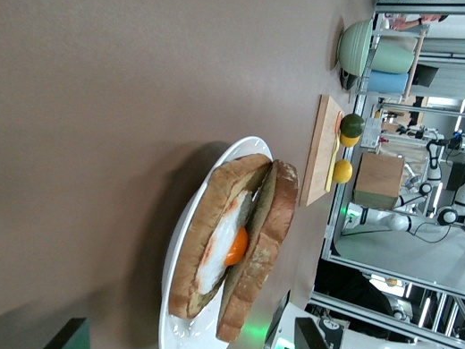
- For the egg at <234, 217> to reach the plate at <190, 348>, which vertical direction in the image does it need to move?
= down
- Which side of the jaws is the plate at <190, 348> on in the picture, left or right?
= left
- If only the egg can move, must it move right to line up with the gripper?
= No
